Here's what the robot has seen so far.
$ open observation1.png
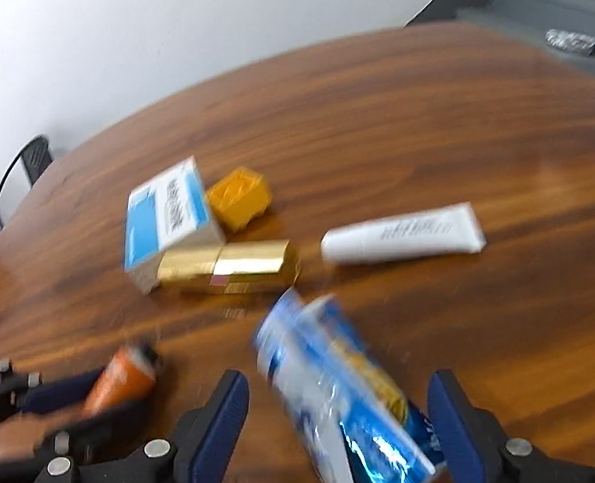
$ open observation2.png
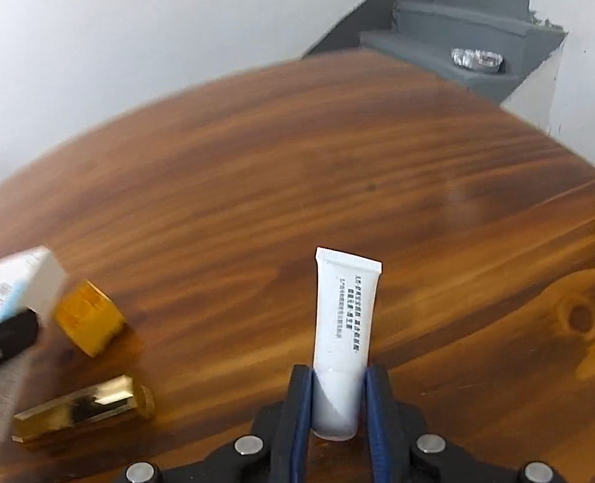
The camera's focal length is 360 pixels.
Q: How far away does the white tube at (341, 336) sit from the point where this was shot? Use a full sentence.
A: The white tube at (341, 336) is at a depth of 4.6 in.
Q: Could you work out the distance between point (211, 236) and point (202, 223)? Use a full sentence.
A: The straight-line distance between point (211, 236) and point (202, 223) is 0.8 in.
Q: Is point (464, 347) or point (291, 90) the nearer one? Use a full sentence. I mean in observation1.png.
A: Point (464, 347) and point (291, 90) differ in depth, and the closer of them is point (464, 347).
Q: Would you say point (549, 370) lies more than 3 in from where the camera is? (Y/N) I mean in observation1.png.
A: Y
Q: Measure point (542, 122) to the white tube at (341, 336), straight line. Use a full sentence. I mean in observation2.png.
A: The white tube at (341, 336) lies at a distance from point (542, 122) of about 55.4 in.
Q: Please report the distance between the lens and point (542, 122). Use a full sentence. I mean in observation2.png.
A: The distance between the lens and point (542, 122) is 42.5 in.
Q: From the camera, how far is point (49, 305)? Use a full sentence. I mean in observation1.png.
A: The distance between the lens and point (49, 305) is 10.3 in.
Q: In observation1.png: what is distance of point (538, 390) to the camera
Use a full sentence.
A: The camera depth at point (538, 390) is 4.2 in.
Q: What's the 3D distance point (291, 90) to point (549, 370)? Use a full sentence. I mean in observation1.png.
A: A string stretched from point (291, 90) to point (549, 370) would measure 16.0 in.
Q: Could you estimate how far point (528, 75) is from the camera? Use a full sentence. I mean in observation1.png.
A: In camera coordinates, point (528, 75) has a depth of 12.2 in.
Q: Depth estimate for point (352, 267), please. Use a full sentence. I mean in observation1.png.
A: From the lens, point (352, 267) is about 7.1 in away.
